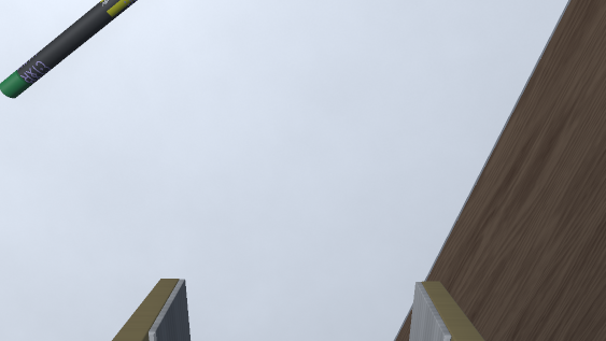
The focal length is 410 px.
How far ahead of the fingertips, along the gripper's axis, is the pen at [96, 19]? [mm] Around 112 mm.
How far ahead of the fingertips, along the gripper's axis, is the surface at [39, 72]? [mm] Around 113 mm.
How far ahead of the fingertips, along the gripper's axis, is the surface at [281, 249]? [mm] Around 118 mm.
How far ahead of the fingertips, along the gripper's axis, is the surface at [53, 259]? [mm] Around 120 mm.
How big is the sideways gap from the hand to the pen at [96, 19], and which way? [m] Left: 0.099 m.
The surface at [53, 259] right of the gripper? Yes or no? No.
